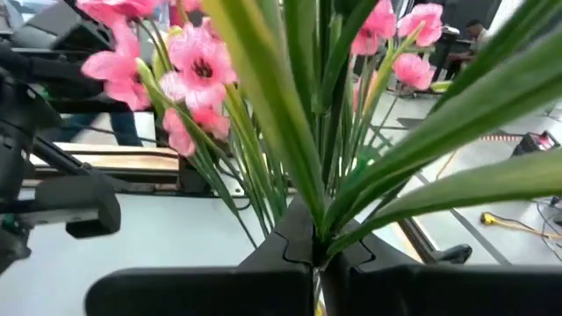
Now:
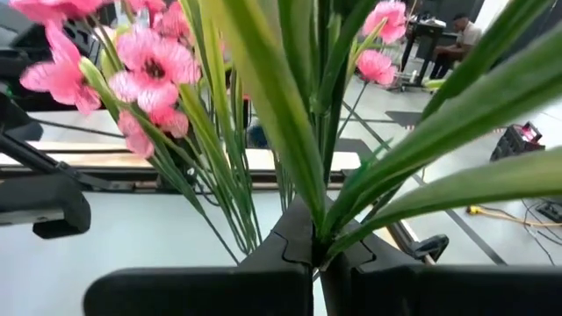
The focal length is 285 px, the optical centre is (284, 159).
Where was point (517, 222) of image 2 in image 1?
[535, 234]
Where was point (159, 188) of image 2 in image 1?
[179, 191]
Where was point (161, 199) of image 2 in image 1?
[186, 202]
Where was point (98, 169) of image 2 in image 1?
[119, 171]
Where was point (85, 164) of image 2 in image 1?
[107, 165]
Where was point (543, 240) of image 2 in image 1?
[560, 252]
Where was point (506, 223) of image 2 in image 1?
[523, 234]
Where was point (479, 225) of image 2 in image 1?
[494, 235]
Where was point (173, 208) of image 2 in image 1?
[198, 211]
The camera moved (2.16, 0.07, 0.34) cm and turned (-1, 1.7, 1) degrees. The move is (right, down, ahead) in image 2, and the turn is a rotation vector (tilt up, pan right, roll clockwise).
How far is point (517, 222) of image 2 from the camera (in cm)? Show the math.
Match in image 1: (535, 234)
Lens distortion: small
Without the rotation = (535, 234) rotated by (1, -1.7, -1) degrees = (521, 223)
Parallax in x = 521 − 517 = 4 px, too small to triangulate
Depth by eye ≈ 218.2 cm
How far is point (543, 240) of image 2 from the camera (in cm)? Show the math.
Match in image 1: (560, 252)
Lens distortion: small
Without the rotation = (560, 252) rotated by (1, -1.7, -1) degrees = (544, 239)
Parallax in x = 544 − 543 = 1 px, too small to triangulate
Depth by eye ≈ 206.5 cm
